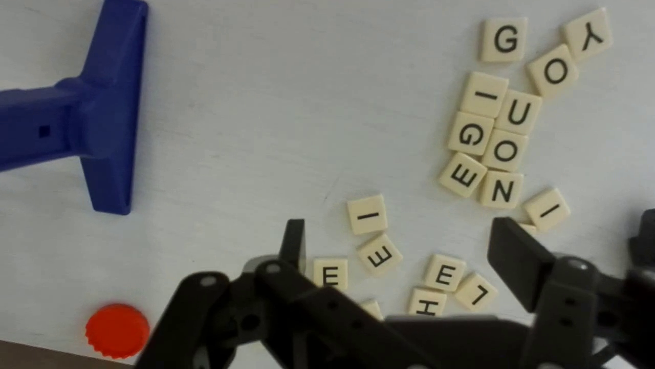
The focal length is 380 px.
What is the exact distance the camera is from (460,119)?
0.587 ft

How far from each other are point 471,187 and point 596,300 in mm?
100

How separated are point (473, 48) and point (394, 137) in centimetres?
5.3

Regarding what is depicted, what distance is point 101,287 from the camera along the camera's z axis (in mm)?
206

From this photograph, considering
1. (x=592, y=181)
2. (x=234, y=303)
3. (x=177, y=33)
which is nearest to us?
(x=234, y=303)

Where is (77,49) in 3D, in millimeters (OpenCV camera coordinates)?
(-114, -62, 169)

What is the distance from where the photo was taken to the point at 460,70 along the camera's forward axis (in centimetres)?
17.5

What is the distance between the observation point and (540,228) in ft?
0.648

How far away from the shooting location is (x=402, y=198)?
194 millimetres

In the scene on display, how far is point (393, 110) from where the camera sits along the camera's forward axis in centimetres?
18.0

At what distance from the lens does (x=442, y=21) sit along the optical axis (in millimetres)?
169

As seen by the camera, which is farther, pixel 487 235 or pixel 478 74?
pixel 487 235

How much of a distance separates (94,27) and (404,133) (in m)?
0.148

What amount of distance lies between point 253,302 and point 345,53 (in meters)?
0.117

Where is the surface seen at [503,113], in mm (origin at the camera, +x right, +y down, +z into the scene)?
(83, -35, 179)

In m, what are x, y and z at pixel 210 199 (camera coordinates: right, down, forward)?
(-0.061, 0.006, 0.192)

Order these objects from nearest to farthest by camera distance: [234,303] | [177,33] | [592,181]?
[234,303] → [177,33] → [592,181]

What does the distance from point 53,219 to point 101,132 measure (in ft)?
0.254

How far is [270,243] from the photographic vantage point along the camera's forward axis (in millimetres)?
200

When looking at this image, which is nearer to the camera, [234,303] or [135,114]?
[234,303]

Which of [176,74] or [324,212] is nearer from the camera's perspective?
[176,74]

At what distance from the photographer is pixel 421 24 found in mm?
169
